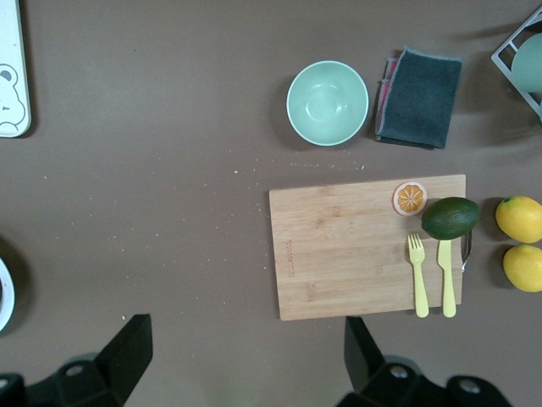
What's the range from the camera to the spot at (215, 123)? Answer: 53.6 cm
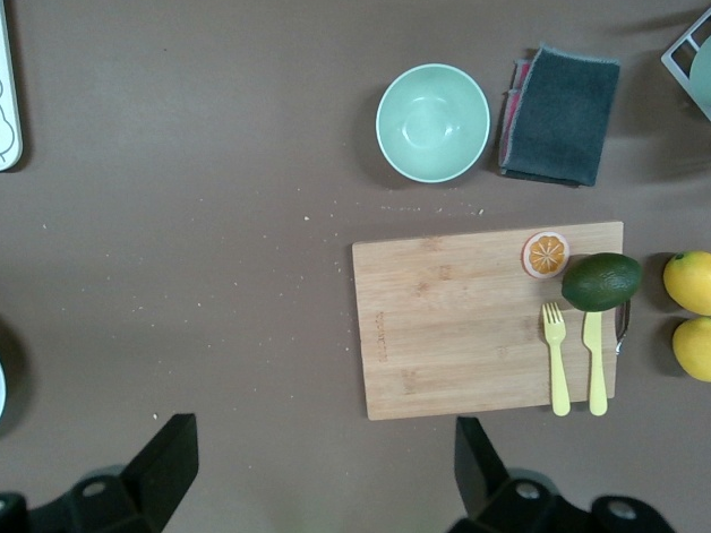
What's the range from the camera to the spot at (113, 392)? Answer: 58.4 cm
